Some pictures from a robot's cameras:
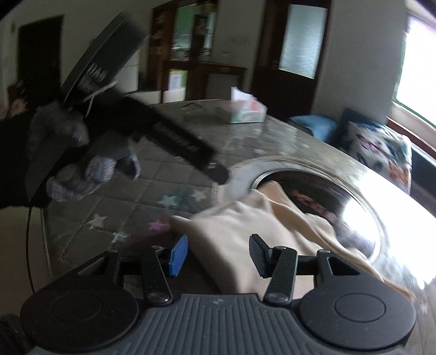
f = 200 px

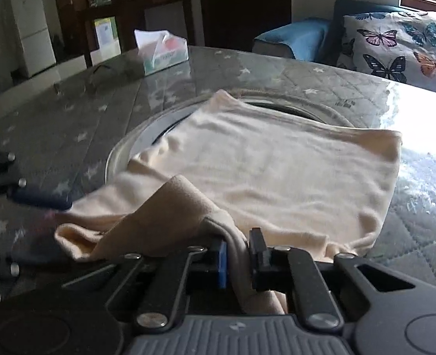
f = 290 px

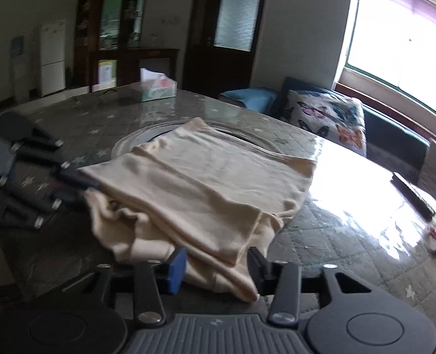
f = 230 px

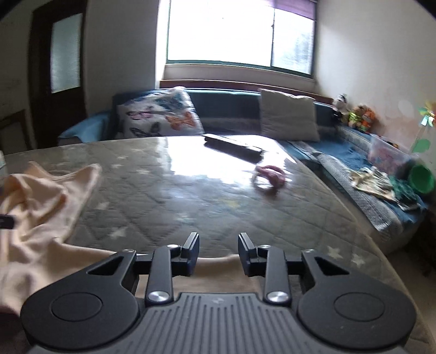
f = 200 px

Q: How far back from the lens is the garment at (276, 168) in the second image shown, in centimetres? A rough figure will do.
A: Looks like 31 cm.
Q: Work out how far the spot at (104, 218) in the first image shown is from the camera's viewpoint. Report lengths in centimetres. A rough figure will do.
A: Its depth is about 22 cm.
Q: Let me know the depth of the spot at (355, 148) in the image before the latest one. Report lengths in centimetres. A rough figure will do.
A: 138 cm from the camera.
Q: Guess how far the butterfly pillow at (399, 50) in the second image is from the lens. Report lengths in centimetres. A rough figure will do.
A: 116 cm from the camera.
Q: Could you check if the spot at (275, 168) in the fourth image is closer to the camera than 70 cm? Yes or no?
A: yes
